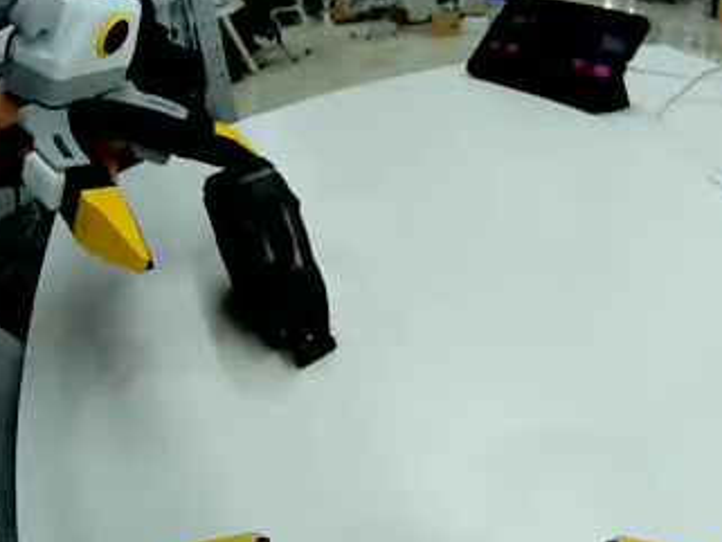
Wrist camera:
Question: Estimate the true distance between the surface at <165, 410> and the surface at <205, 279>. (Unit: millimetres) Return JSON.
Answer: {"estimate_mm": 106}

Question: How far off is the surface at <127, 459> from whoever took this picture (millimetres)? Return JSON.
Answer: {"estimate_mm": 208}

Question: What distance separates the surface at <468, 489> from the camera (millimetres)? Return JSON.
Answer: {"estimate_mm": 172}

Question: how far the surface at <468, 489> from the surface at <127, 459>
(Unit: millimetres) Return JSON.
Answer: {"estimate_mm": 168}

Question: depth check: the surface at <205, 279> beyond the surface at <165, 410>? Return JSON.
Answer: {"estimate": true}

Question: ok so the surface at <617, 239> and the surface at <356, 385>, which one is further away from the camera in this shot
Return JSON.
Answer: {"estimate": "surface at <617, 239>"}

